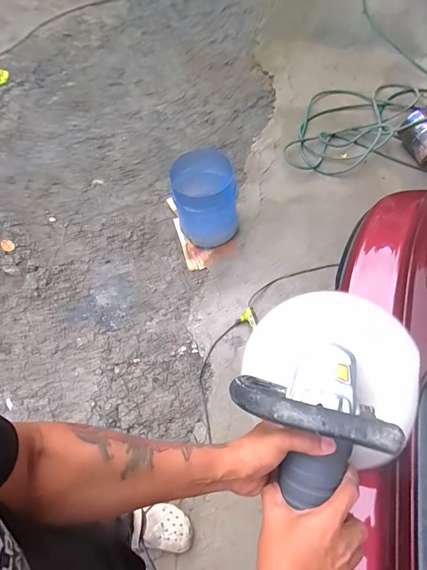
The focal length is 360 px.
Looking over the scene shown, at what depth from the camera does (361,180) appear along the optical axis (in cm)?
167.5

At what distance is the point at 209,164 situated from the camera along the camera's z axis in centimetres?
143.8

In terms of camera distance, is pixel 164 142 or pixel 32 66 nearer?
pixel 164 142

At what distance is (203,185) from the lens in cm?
143.1

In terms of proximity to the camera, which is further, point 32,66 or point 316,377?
point 32,66

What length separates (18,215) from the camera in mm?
1637

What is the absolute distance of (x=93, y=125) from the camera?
6.459ft

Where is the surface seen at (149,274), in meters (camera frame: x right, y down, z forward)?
(-0.272, -0.044, 1.533)

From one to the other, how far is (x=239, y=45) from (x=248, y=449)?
2627 mm

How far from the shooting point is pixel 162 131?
196.4 cm

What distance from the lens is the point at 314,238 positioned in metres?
1.509

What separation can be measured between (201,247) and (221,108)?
0.957 meters

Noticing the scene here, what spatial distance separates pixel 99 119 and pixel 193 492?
6.634 feet

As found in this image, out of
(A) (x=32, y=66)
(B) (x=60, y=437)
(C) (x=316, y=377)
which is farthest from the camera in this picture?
(A) (x=32, y=66)

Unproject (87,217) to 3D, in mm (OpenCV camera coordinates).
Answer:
(-574, -306, 1649)

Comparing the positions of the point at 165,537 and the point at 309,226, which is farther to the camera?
the point at 309,226

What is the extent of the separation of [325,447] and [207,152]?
4.153ft

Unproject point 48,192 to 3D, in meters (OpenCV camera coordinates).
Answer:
(-0.799, -0.446, 1.751)

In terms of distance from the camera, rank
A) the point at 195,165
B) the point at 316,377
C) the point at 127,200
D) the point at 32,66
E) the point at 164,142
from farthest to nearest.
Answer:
the point at 32,66 → the point at 164,142 → the point at 127,200 → the point at 195,165 → the point at 316,377

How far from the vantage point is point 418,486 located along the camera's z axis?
0.436 meters

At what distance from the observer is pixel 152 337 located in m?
1.389

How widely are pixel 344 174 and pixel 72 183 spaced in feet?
4.249

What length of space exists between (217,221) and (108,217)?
0.566m
